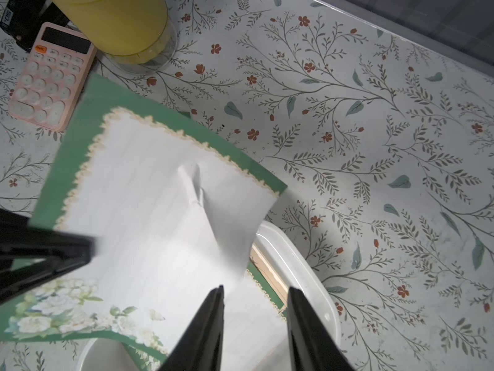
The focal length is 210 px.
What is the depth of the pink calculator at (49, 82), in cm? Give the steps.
Real span ≈ 13.8 cm
Opposite edges: (34, 123), (71, 29)
Span in the image = √((71 - 34)² + (123 - 29)²) = 101 px
Distance from the camera = focal length × real span / span in the image = 210 × 13.8 / 101 = 28.7 cm
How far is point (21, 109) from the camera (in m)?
0.295
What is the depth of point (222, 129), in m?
0.301
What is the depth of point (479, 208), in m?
0.290
